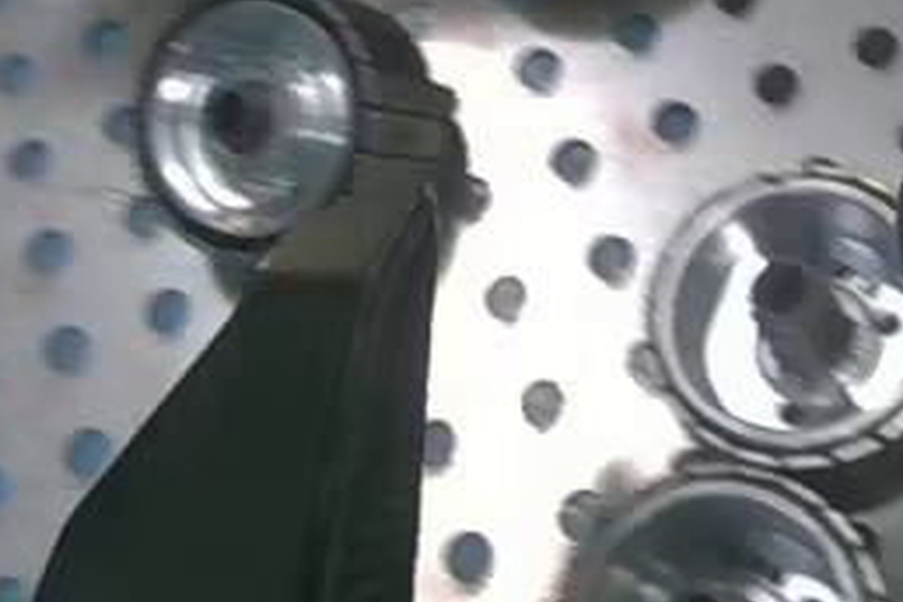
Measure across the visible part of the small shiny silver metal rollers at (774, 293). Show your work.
Real size ≈ 3.6 cm
Endpoints: (750, 178), (811, 463)
Apparent size = √((811 - 750)² + (463 - 178)²) = 291 px
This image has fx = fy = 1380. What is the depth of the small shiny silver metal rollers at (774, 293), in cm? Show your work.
Depth = focal length · real size / apparent size = 1380 · 3.6 / 291 = 17.1 cm
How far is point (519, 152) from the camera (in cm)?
19.5
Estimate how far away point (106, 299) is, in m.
0.195
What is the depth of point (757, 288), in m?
0.174
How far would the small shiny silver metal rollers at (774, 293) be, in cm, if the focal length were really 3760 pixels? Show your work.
Depth = focal length · real size / apparent size = 3760 · 3.6 / 291 = 46.5 cm
